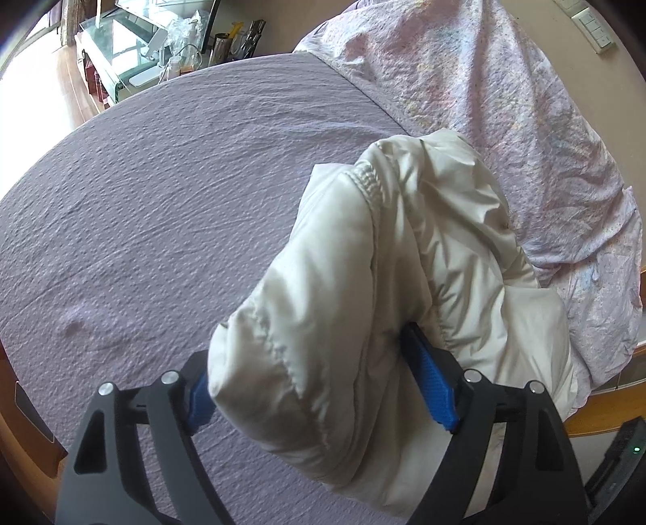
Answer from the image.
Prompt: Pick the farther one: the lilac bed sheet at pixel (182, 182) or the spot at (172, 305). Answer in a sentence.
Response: The lilac bed sheet at pixel (182, 182) sits farther back.

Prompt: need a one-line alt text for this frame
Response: Two dark grippers with blue pads hold a cream padded garment above a bed.

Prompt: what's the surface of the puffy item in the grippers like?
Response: smooth, slightly shiny, with stitched seams

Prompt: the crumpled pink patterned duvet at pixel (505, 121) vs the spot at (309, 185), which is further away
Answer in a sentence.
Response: The crumpled pink patterned duvet at pixel (505, 121) is further away.

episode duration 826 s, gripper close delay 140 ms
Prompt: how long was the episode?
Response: 826 s

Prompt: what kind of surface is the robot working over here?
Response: a bed with a fabric cover

